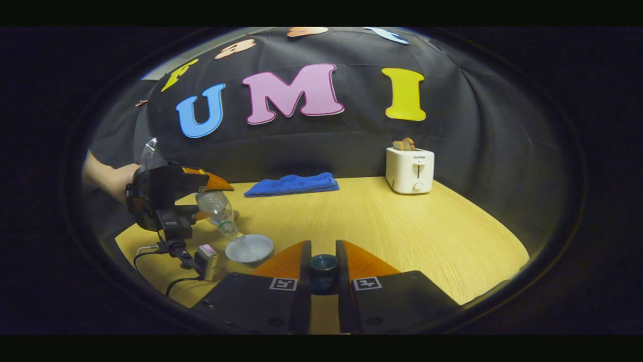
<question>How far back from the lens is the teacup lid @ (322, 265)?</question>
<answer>103 millimetres</answer>
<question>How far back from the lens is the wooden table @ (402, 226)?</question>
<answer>318 millimetres</answer>
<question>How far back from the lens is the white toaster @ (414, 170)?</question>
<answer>418 millimetres</answer>
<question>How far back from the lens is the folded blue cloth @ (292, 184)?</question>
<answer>638 millimetres</answer>
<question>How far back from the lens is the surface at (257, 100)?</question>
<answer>538 millimetres</answer>
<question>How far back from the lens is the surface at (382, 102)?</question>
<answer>517 millimetres</answer>
